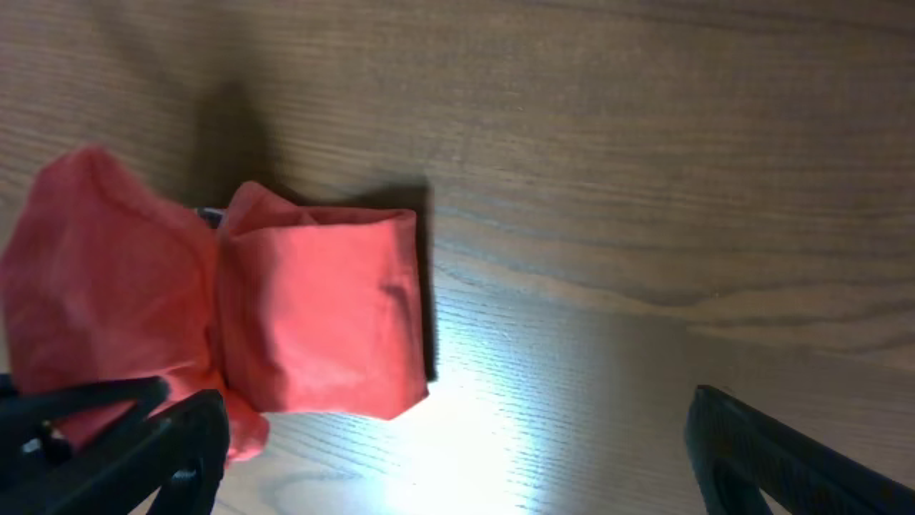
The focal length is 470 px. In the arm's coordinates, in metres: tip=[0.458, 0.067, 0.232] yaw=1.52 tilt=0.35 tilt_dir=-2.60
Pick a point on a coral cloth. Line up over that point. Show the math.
Coral cloth: at (259, 308)
Where the gripper would land: (523, 258)
Gap right in the image: about -0.189 m
Gap up in the image: about -0.038 m
Image right, in the arm's axes = (cos(yaw), sin(yaw)) = (cos(1.52), sin(1.52)) = (0.051, 0.999)
Image up, in the arm's axes = (-sin(yaw), cos(yaw)) = (-0.999, 0.051)
Move = gap right * image right + gap up * image up = -0.189 * (0.051, 0.999) + (-0.038) * (-0.999, 0.051) = (0.028, -0.191) m
Goal = tip + move = (0.458, 0.067) + (0.028, -0.191) = (0.486, -0.124) m
Distance to move = sqrt(0.028^2 + (-0.191)^2) = 0.193 m
Lined up before moving (within 0.02 m)? 0.193 >= 0.02, so no
